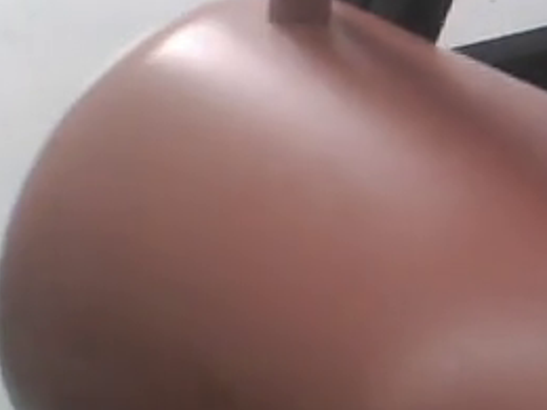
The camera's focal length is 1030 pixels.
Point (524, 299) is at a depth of 10.4 centimetres.
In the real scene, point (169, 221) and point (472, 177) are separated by 3.5 centimetres, point to point.
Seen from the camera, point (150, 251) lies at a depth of 12.1 centimetres.
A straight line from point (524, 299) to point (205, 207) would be 3.8 centimetres long.
